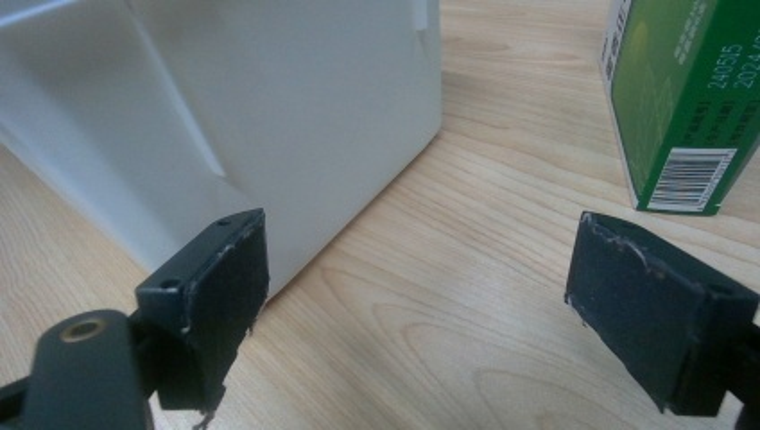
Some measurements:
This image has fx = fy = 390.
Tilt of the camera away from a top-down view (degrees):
45
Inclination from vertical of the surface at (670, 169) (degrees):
0
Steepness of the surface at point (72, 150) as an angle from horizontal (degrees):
84
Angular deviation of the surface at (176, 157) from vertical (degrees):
3
